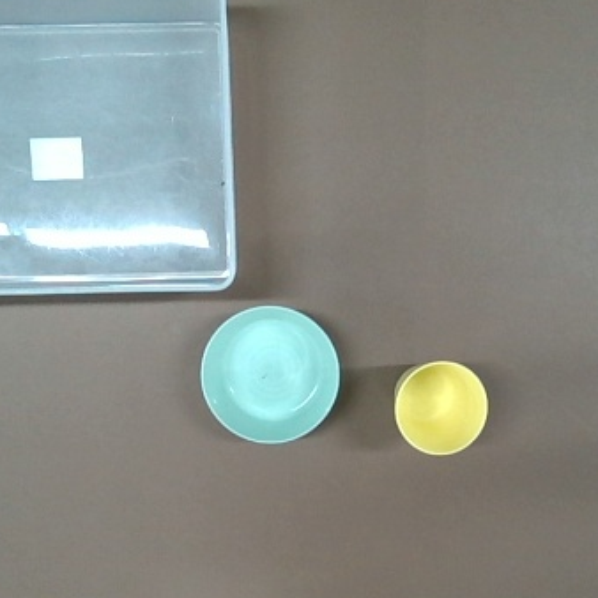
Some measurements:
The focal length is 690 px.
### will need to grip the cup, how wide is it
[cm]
Roughly 8.3 cm.

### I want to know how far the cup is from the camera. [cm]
Roughly 62.2 cm.

